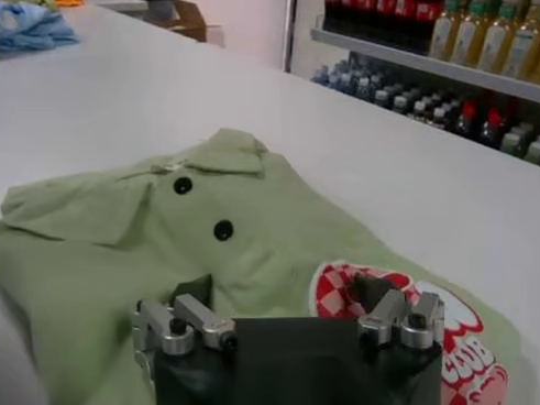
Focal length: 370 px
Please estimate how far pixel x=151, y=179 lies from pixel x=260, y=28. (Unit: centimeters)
235.2 centimeters
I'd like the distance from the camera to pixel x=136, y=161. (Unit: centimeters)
36.2 centimeters, roughly.
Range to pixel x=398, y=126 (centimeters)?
Close to 46.8 centimeters.
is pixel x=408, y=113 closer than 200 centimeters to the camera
Yep.
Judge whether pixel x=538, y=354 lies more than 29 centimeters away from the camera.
Nope.
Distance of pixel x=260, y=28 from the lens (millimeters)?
2385 millimeters.
